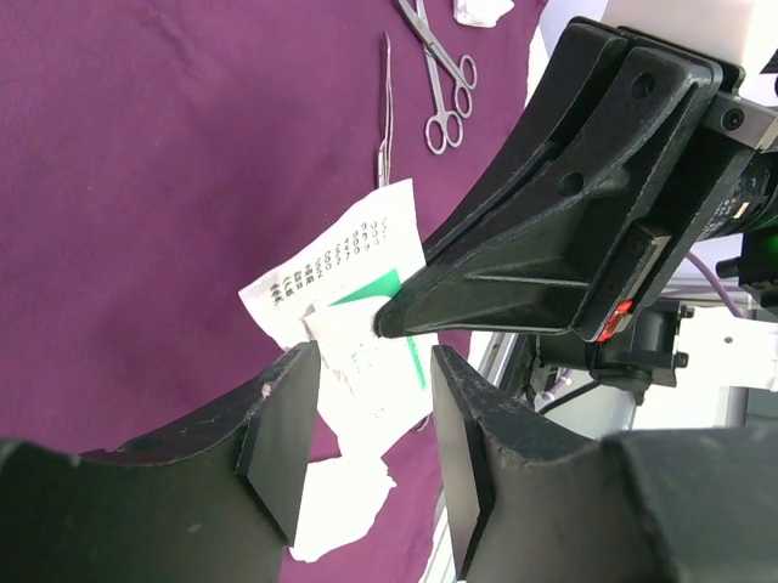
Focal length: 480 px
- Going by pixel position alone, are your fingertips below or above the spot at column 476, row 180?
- In the image, the fingertips are below the spot at column 476, row 180.
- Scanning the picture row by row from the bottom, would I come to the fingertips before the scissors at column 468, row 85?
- Yes.
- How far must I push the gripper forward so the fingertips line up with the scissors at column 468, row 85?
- Close to 0.307 meters.
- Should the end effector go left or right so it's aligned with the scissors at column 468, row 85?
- Going by the photo, right.
